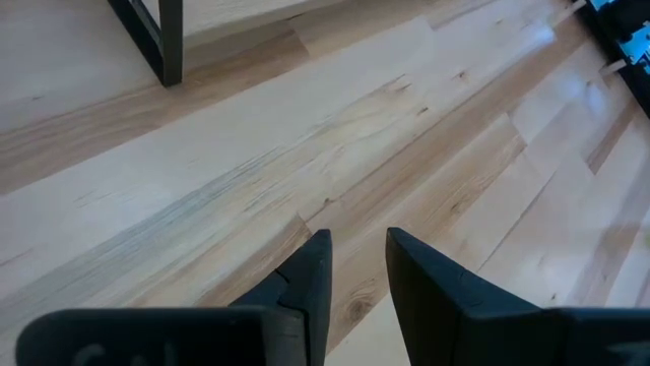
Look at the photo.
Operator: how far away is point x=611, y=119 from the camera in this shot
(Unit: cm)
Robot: roughly 45.0 cm
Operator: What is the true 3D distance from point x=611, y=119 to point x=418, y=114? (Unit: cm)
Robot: roughly 34.9 cm
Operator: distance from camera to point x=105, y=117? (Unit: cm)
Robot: roughly 18.8 cm
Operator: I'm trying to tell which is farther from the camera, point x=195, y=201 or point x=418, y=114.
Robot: point x=418, y=114
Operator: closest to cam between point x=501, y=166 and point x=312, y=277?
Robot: point x=312, y=277
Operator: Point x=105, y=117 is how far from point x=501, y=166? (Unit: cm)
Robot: roughly 33.1 cm
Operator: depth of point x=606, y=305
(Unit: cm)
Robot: roughly 33.9 cm
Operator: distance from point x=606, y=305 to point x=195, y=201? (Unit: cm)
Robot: roughly 41.2 cm
